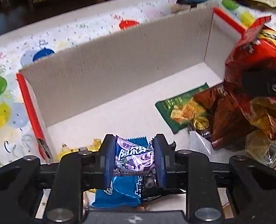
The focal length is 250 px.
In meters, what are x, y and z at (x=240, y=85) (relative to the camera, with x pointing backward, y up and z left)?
(-0.176, 0.018, -0.076)

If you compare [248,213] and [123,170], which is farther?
[123,170]

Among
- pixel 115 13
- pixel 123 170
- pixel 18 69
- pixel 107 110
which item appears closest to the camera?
pixel 123 170

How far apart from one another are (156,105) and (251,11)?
0.367 meters

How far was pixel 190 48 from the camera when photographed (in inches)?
14.43

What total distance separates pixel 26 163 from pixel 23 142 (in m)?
0.248

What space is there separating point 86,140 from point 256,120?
0.696ft

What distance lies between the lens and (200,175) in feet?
0.282

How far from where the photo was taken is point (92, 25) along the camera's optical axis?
18.61 inches

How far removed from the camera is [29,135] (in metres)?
0.321

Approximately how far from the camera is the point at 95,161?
107 mm

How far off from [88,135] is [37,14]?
1.819 meters

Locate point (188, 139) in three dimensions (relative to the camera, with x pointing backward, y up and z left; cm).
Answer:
(-32.0, -3.6, -6.4)

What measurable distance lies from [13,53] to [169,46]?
29.0 centimetres

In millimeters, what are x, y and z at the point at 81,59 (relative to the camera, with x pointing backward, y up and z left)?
(-282, 60, 65)

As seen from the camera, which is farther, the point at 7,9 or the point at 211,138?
the point at 7,9

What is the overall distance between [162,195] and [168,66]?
0.192 meters

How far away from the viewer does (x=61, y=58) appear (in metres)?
0.265

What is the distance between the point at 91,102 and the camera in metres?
0.339

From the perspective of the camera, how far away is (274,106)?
16.4 centimetres

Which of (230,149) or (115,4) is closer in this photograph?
(230,149)

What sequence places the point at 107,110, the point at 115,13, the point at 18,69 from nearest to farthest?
1. the point at 107,110
2. the point at 18,69
3. the point at 115,13

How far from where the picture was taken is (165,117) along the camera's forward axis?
0.338 meters
